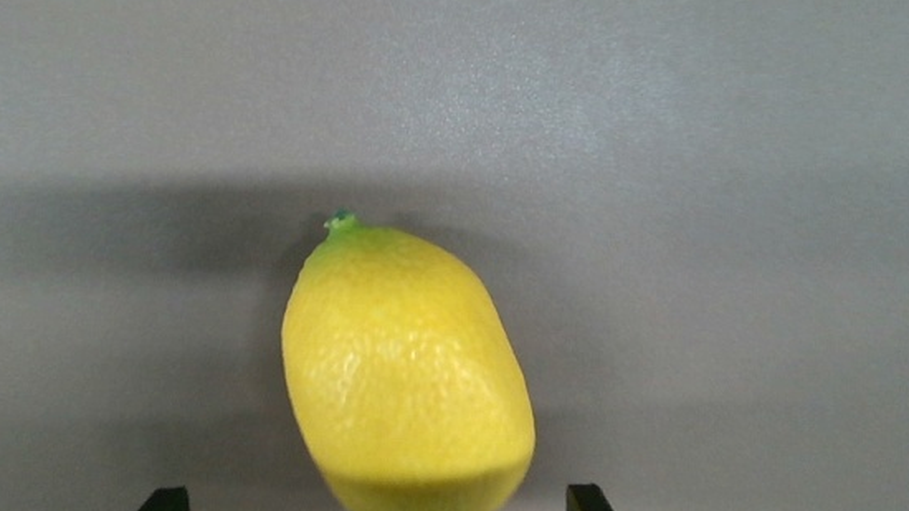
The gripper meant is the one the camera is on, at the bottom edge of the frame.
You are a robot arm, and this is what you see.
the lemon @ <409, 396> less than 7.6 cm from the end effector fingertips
Yes.
